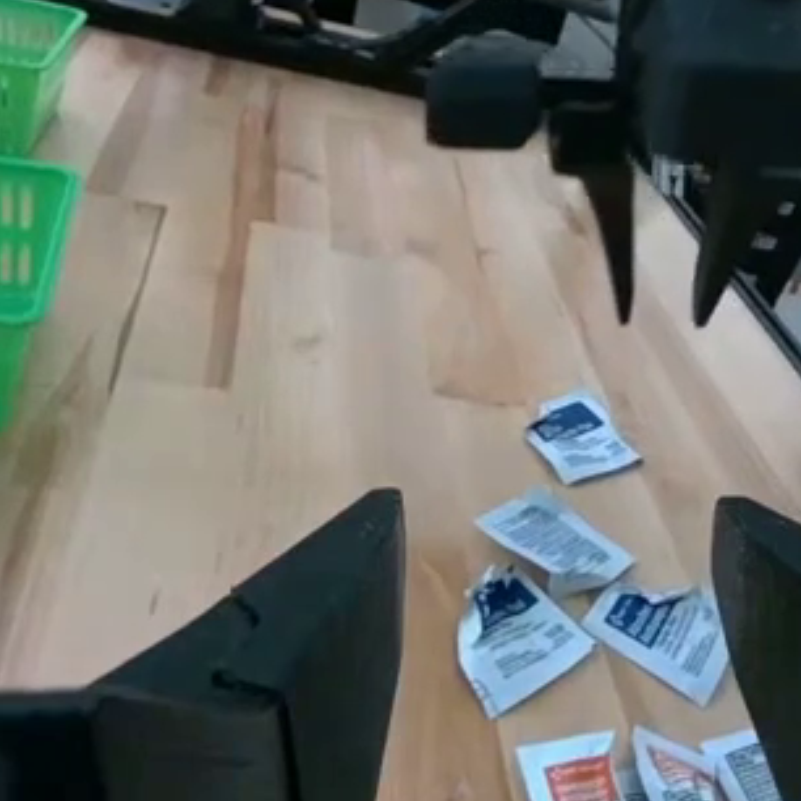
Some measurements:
Panning which way, left or right, would carry the green bin seen at (9, 32) out of view before it ever reaches the centre?
=> Right
Suppose the right side of the image were blacked out. Would the white packet seen at (532, 527) be hidden?
=> Yes
In the picture, is moving to the white packet seen at (532, 527) from the centre a move away from or towards the right edge?
=> Towards
